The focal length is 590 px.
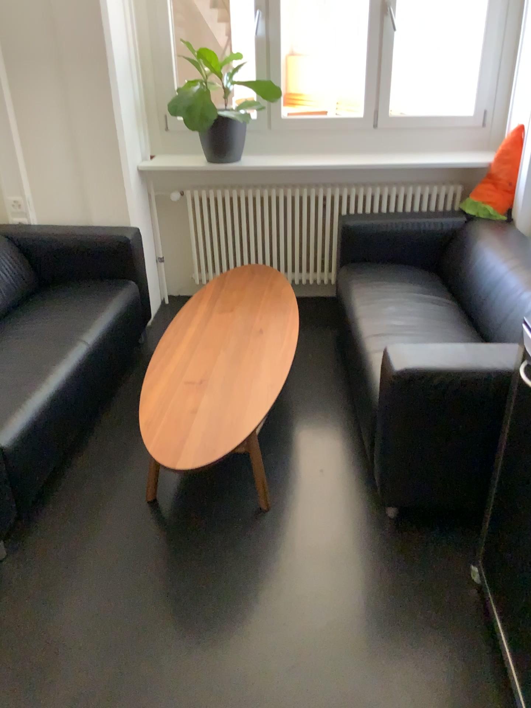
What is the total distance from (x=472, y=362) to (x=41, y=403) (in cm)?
144

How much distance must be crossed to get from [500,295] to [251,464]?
3.88 ft

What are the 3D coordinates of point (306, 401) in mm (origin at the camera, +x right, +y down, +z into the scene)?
(203, 260, 2787)

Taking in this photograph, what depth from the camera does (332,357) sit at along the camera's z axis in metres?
3.21

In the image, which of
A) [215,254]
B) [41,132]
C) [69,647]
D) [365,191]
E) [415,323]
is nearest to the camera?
[69,647]

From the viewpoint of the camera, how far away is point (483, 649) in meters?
1.62

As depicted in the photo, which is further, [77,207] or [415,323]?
[77,207]

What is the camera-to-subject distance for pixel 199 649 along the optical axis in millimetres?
1637

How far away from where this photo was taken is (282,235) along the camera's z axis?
140 inches

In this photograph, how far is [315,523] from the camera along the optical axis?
2080 mm

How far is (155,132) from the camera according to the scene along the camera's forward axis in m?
3.48

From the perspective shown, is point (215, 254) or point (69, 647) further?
point (215, 254)

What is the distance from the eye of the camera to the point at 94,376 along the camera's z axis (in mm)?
2602

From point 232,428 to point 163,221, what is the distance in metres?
2.00

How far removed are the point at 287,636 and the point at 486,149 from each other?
2.95 metres

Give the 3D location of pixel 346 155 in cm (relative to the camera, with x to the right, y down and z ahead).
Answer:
(48, -113, 345)

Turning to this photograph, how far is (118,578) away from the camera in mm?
1874

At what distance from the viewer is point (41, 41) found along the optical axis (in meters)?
2.88

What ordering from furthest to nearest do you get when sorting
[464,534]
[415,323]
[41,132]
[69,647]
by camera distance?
[41,132] → [415,323] → [464,534] → [69,647]

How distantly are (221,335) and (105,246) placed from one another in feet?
3.07

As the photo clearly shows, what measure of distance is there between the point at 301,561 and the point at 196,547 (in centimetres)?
36

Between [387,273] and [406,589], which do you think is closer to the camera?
[406,589]

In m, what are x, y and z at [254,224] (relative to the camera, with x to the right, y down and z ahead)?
(-0.06, -0.74, 3.56)
